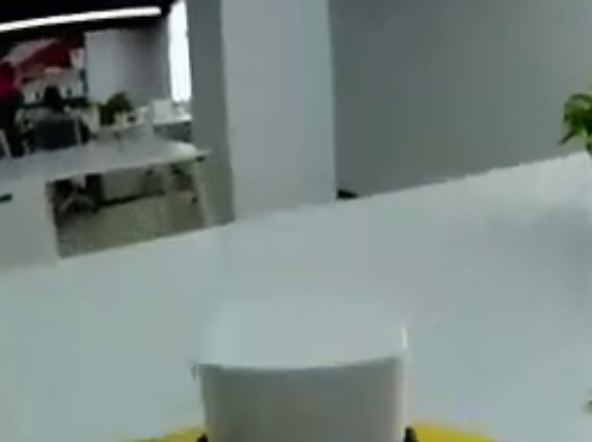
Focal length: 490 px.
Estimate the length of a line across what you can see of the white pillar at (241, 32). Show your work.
Real span ≈ 97.2 cm
Endpoints: (187, 36), (330, 27)
Span in the image = √((330 − 187)² + (36 − 27)²) = 143 px
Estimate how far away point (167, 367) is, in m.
0.53
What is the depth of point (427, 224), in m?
0.97
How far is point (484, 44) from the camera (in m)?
2.69
